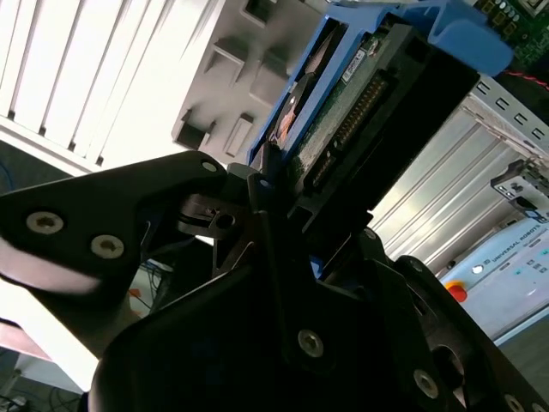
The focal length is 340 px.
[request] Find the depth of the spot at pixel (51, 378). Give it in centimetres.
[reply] 191.0 centimetres
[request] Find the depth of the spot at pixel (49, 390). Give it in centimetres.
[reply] 213.9 centimetres
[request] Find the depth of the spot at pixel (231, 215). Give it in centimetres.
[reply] 11.3 centimetres
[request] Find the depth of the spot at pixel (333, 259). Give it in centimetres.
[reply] 12.6 centimetres
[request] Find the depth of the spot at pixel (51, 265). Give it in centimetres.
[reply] 6.4 centimetres
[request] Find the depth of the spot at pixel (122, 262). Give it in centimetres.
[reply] 7.0 centimetres
